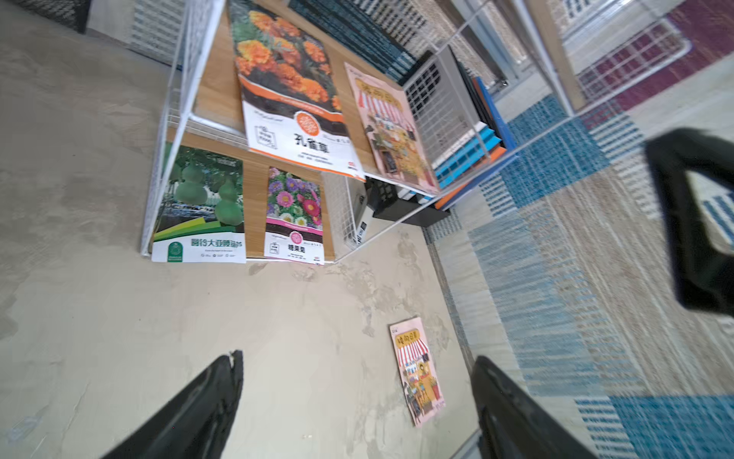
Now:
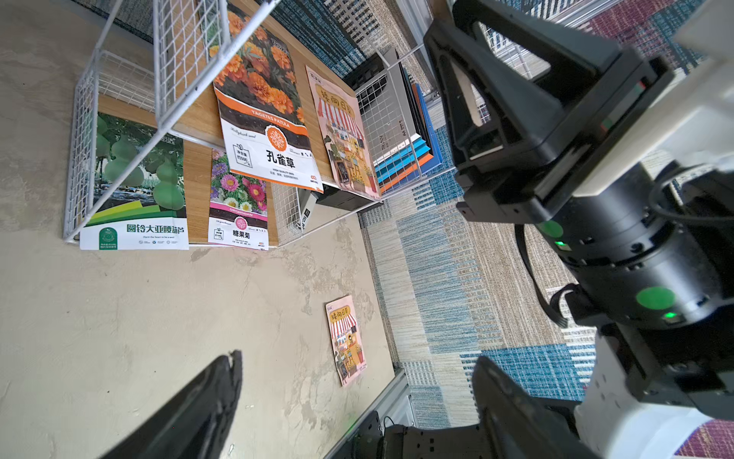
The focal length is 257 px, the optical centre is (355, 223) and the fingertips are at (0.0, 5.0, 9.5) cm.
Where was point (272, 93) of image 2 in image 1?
[305, 83]
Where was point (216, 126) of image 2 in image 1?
[239, 109]
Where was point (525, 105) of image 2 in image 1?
out of view
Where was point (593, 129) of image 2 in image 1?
out of view
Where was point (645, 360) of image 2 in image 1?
out of view
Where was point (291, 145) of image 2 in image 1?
[325, 131]
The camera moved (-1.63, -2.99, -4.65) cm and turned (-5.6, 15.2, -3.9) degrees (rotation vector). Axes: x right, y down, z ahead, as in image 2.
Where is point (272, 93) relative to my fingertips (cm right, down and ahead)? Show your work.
Match in image 1: (305, 83)
Lens distortion: small
Without the rotation = (305, 83) rotated by (5.6, -15.2, 3.9) degrees = (235, 27)
Disparity in y = 27 − 93 = -66 px
Pixels from centre = 27 − 223 = -196 px
Depth = (focal length × move down − pixels from centre × move ahead) ÷ disparity = (257 × (-2.99) − (-196) × (-4.65)) ÷ (-66) = (-768.43 − 911.4) ÷ (-66) = -1679.83 ÷ (-66) = 25.5 cm
Right of the camera ≈ -8.2 cm
Down from the camera ≈ -12.0 cm
From the fingertips = (right, down, depth) − fingertips = (-8.2, -12.0, 25.5) − (0.0, 5.0, 9.5) = (-8.2, -17.0, 16.0) cm
Would the fingertips close on that exact spot? no
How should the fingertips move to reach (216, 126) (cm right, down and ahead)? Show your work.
Match in image 1: (239, 109)
Lens distortion: small
Without the rotation = (239, 109) rotated by (5.6, -15.2, 3.9) degrees = (144, 40)
Disparity in y = 40 − 126 = -86 px
Pixels from centre = 40 − 223 = -183 px
Depth = (focal length × move down − pixels from centre × move ahead) ÷ disparity = (257 × (-2.99) − (-183) × (-4.65)) ÷ (-86) = (-768.43 − 850.95) ÷ (-86) = -1619.38 ÷ (-86) = 18.8 cm
Right of the camera ≈ -10.1 cm
Down from the camera ≈ -6.6 cm
From the fingertips = (right, down, depth) − fingertips = (-10.1, -6.6, 18.8) − (0.0, 5.0, 9.5) = (-10.1, -11.6, 9.3) cm
Would the fingertips close on that exact spot? no
